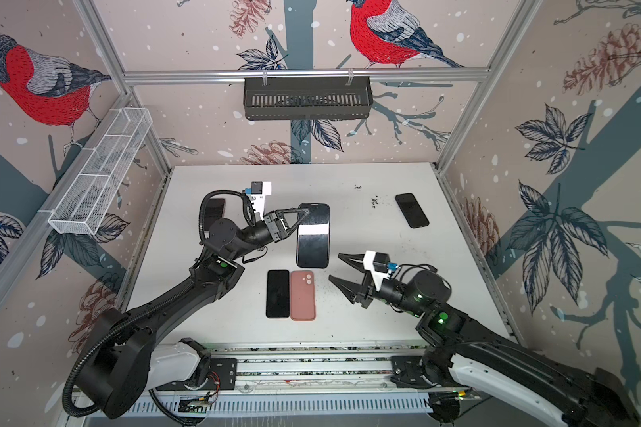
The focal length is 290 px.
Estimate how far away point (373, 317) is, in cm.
85.1
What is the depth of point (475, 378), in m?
0.586
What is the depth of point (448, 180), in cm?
126.5
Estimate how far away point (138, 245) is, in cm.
106.3
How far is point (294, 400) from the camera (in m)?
0.709
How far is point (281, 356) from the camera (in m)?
0.779
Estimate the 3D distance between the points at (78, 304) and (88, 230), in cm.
26.8
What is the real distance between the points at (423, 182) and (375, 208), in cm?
26.2
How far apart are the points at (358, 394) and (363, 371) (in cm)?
5.5
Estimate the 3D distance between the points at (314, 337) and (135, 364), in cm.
52.2
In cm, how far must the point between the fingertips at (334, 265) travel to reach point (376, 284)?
10.6
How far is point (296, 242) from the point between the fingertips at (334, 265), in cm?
10.9
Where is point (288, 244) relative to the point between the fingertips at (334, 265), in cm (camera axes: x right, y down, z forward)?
-10.9, -5.3, -2.0
